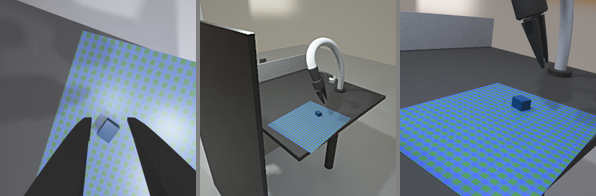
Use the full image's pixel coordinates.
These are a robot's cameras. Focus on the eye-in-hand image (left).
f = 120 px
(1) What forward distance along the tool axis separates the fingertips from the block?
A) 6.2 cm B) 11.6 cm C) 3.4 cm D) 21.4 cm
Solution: A
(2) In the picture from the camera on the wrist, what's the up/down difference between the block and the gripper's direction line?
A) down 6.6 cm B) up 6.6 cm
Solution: A
